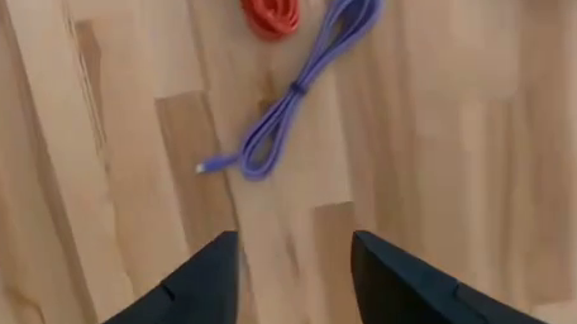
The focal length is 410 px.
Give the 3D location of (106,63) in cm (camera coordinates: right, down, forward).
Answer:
(-13.2, -7.1, 29.0)

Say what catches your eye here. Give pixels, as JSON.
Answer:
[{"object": "bundled purple USB cable", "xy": [300, 85]}]

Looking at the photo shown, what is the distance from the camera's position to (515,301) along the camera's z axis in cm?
33.6

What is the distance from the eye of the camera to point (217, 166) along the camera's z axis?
1.000 ft

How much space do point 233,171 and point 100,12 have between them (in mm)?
148

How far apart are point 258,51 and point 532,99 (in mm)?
201

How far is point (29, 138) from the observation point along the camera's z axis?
29.6cm

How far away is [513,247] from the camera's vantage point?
0.328 metres

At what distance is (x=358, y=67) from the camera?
0.982 feet

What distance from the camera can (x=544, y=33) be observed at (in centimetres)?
30.2

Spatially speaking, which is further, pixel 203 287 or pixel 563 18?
pixel 563 18

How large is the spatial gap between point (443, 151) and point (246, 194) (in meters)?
0.151

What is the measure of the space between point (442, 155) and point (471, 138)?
2.4cm

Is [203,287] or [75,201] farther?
[75,201]

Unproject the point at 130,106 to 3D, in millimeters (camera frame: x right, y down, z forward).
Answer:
(-117, -41, 296)

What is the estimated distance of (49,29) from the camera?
0.932ft

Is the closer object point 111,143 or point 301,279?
point 111,143

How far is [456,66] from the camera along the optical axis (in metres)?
0.303
